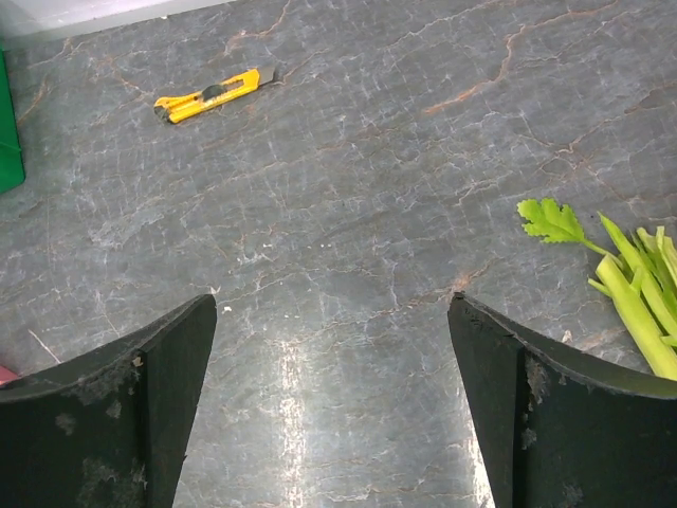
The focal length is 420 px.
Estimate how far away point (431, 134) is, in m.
0.397
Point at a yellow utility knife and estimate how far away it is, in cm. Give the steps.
Location: (172, 110)
Endpoints: (156, 114), (274, 77)
Size in pixels = √((274 - 156)² + (114 - 77)²) = 124 px
Real size ≈ 14.1 cm
Depth = focal length × real size / size in pixels = 420 × 14.1 / 124 = 47.8 cm
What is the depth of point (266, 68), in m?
0.443
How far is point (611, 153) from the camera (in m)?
0.357
